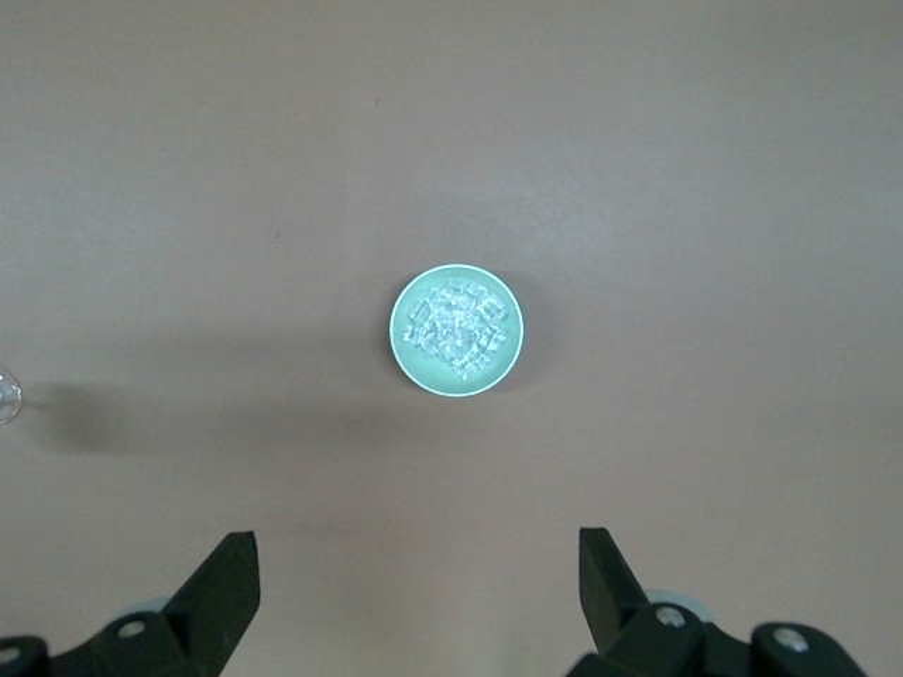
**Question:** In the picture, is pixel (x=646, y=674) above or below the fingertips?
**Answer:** Pixel (x=646, y=674) appears below the fingertips in the picture.

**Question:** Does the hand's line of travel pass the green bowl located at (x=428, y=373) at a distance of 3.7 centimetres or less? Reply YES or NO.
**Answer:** YES.

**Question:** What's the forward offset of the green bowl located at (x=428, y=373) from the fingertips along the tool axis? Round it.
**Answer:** The green bowl located at (x=428, y=373): 16 inches.

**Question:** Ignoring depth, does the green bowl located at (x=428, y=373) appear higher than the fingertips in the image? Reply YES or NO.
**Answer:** YES.

